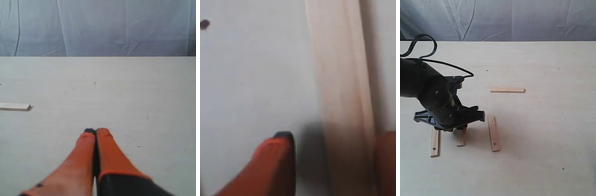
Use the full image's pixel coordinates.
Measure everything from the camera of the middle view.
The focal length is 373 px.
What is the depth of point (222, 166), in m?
0.13
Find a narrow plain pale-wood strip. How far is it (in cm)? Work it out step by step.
Position in the image: (337, 68)
Opposite edges: (322, 121), (373, 114)
Apparent size = √((373 − 322)² + (121 − 114)²) = 51 px
Actual size ≈ 1.7 cm
Depth = focal length × actual size / apparent size = 373 × 1.7 / 51 = 12.4 cm
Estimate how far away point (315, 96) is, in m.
0.13
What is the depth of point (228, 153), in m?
0.13
